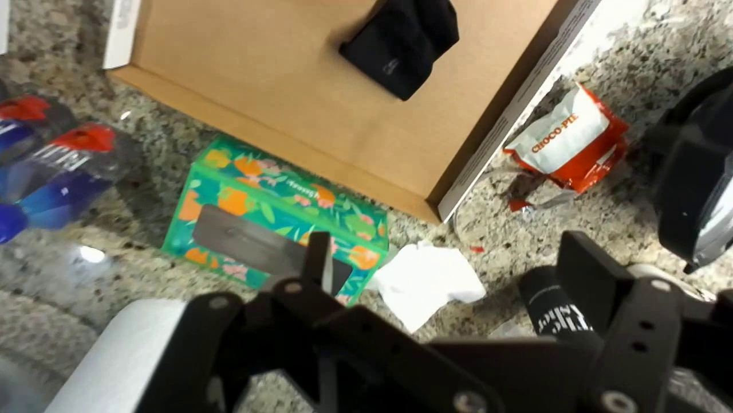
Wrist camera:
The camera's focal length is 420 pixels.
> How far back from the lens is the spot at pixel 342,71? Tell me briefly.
From the viewpoint of this photo, the spot at pixel 342,71 is 0.454 m away.
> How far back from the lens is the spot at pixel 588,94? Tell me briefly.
From the viewpoint of this photo, the spot at pixel 588,94 is 0.443 m away.
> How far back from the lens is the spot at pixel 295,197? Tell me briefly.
From the viewpoint of this photo, the spot at pixel 295,197 is 0.459 m away.
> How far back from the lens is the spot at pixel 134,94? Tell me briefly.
From the viewpoint of this photo, the spot at pixel 134,94 is 0.475 m away.
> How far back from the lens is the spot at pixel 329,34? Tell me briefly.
From the viewpoint of this photo, the spot at pixel 329,34 is 0.436 m away.
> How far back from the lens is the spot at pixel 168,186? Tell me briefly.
From the viewpoint of this photo, the spot at pixel 168,186 is 0.531 m away.
